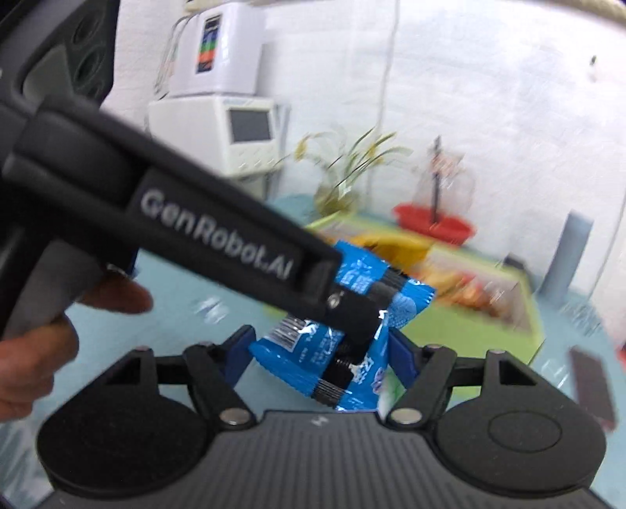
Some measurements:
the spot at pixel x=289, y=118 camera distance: 79.7 centimetres
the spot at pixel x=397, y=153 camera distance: 67.4 centimetres
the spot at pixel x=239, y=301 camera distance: 34.2 centimetres
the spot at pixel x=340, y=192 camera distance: 64.7 centimetres
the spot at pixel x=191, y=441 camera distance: 4.4 centimetres
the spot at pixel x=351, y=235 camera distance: 41.3 centimetres
